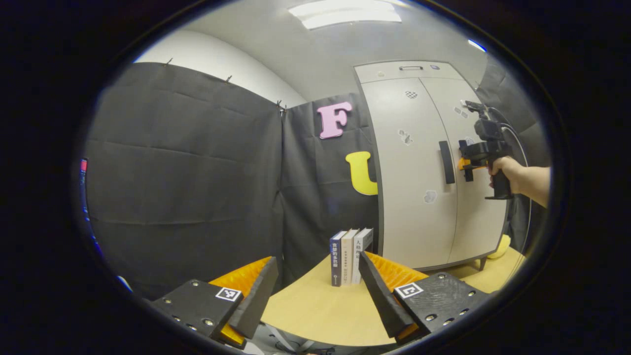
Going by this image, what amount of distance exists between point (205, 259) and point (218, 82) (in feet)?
4.057

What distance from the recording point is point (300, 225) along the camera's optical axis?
1197mm

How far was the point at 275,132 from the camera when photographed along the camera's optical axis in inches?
49.51

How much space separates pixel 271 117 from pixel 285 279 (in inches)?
65.71

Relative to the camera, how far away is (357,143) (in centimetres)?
110.7

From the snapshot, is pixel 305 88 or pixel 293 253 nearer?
pixel 293 253

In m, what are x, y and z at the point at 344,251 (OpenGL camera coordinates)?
(0.121, -0.327, -0.574)

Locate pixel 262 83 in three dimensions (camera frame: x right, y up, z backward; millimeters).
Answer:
(-694, 1473, -1646)

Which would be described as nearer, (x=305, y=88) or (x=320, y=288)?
(x=320, y=288)

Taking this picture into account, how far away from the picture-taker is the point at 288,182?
1226mm

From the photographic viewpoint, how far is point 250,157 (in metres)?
0.989

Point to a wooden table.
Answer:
(315,310)

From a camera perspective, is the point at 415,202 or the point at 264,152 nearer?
the point at 415,202

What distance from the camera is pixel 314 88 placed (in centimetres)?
245.0

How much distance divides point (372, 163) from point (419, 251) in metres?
0.756

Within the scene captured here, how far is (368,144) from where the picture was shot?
42.29 inches

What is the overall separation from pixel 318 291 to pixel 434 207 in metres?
0.610

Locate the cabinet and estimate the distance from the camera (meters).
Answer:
(418, 236), 0.412 meters

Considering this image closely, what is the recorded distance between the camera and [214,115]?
73.6cm
